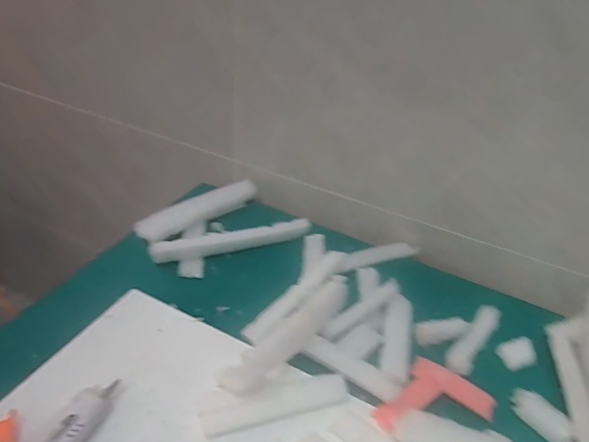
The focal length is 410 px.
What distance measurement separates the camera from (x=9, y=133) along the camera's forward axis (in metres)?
1.138

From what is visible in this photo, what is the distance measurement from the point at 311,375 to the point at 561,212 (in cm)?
42.6

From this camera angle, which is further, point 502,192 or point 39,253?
point 39,253

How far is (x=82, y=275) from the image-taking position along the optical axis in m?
0.572

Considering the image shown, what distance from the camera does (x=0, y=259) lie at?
4.908ft

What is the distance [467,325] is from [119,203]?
1.254m

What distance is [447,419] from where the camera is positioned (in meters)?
0.432

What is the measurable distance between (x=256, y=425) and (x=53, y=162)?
1141 millimetres

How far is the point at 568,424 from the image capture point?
0.434 metres

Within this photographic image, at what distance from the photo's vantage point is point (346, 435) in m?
0.417

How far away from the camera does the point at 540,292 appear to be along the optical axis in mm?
632

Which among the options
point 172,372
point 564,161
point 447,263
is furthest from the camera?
point 447,263

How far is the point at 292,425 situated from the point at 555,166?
0.481 m

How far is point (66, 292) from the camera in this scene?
54.9cm

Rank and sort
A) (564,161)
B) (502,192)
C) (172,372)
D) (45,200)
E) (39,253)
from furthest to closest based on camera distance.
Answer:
(39,253)
(45,200)
(502,192)
(564,161)
(172,372)

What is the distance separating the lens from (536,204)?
58.7 cm

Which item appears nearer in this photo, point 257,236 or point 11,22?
point 257,236

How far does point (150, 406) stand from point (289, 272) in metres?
0.271

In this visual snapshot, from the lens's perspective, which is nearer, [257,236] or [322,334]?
[322,334]

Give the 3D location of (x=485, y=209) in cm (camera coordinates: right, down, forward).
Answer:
(29.8, -1.8, 62.9)

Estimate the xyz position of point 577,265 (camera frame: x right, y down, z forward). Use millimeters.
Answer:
(422, 66, 596)

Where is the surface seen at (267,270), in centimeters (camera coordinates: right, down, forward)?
(-4.0, 7.7, 63.7)

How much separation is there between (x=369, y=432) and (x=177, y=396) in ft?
0.668
